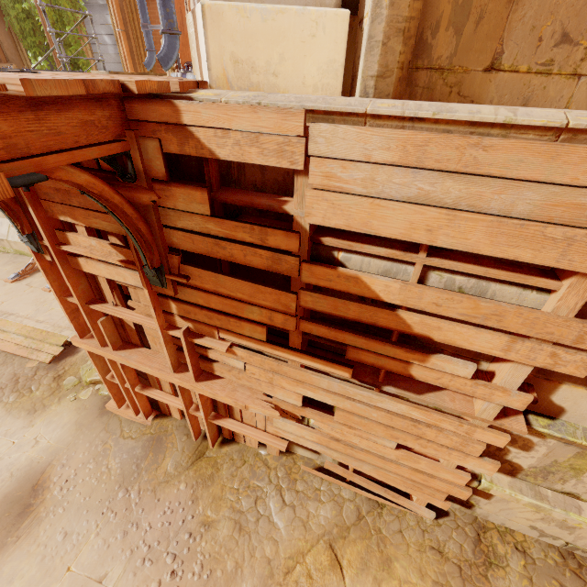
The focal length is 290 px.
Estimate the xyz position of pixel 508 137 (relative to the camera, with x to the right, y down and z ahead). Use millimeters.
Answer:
(1169, -850, 1595)

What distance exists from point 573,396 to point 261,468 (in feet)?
12.2

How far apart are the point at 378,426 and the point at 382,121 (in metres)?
2.67

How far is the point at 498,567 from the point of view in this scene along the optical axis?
3.21m

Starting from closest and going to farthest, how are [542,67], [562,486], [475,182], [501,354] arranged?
[475,182] < [501,354] < [542,67] < [562,486]

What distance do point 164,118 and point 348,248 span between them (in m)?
1.52

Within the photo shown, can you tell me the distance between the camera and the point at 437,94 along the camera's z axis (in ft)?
7.79

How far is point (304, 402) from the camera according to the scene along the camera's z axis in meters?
3.57

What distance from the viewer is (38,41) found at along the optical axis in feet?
36.3

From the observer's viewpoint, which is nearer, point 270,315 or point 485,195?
point 485,195

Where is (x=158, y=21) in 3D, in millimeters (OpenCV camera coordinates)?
(-4908, -9866, 10648)

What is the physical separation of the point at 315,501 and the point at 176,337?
281 cm

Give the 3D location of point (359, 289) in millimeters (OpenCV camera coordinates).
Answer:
(479, -30, 2143)

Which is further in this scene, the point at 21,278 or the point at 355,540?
the point at 21,278

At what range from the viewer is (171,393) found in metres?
4.48

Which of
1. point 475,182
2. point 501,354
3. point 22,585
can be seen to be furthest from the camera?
point 22,585

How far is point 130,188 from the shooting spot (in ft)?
7.24

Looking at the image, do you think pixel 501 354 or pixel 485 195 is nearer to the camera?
pixel 485 195

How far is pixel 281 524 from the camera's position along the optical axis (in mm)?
3752

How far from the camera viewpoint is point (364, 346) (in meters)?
2.43

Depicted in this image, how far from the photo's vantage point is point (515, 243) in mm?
1622

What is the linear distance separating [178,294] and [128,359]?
62.4 inches

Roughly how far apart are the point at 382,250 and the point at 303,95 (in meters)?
1.15
